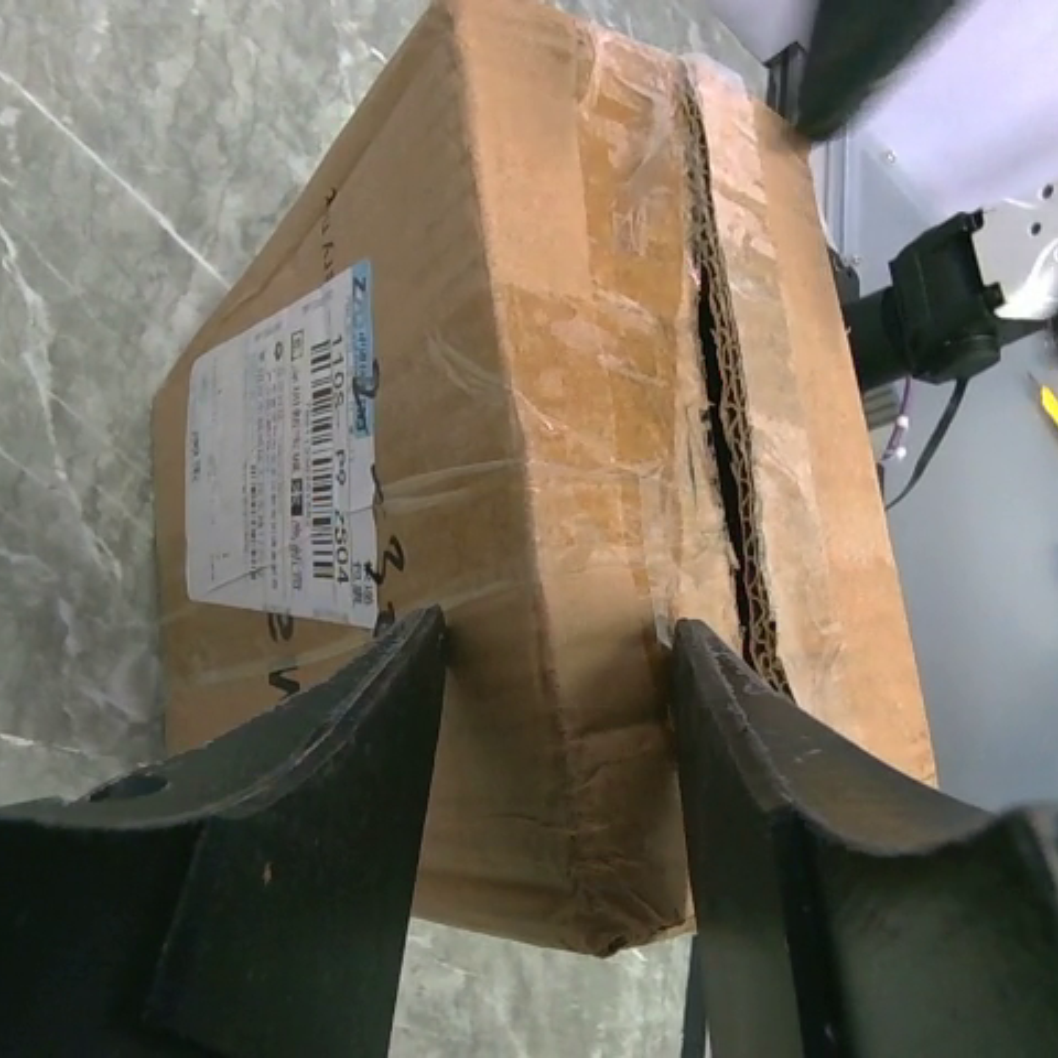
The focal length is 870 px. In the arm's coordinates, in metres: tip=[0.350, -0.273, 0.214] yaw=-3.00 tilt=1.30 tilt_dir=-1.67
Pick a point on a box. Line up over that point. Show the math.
Box: pixel (523, 380)
Where the gripper would land: (558, 636)
Offset right in the picture ≈ -0.018 m
Offset up in the picture ≈ 0.038 m
Picture right, in the arm's axes = (cos(yaw), sin(yaw)) = (cos(-3.00), sin(-3.00)) = (-0.990, -0.141)
Picture up, in the arm's axes = (-sin(yaw), cos(yaw)) = (0.141, -0.990)
Move = offset right * picture right + offset up * picture up = -0.018 * (-0.990, -0.141) + 0.038 * (0.141, -0.990) = (0.023, -0.035) m
New position = tip + move = (0.350, -0.273) + (0.023, -0.035) = (0.373, -0.308) m
Distance to move = sqrt(0.023^2 + (-0.035)^2) = 0.042 m
Lined up before moving (within 0.02 m)? 0.042 >= 0.02, so no
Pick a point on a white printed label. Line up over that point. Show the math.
White printed label: pixel (278, 494)
Where the gripper would land: (558, 636)
Offset right in the picture ≈ -0.024 m
Offset up in the picture ≈ 0.046 m
Picture right, in the arm's axes = (cos(yaw), sin(yaw)) = (cos(-3.00), sin(-3.00)) = (-0.990, -0.141)
Picture up, in the arm's axes = (-sin(yaw), cos(yaw)) = (0.141, -0.990)
Move = offset right * picture right + offset up * picture up = -0.024 * (-0.990, -0.141) + 0.046 * (0.141, -0.990) = (0.030, -0.042) m
New position = tip + move = (0.350, -0.273) + (0.030, -0.042) = (0.380, -0.315) m
Distance to move = sqrt(0.030^2 + (-0.042)^2) = 0.052 m
Lined up before moving (within 0.02 m)? 0.052 >= 0.02, so no
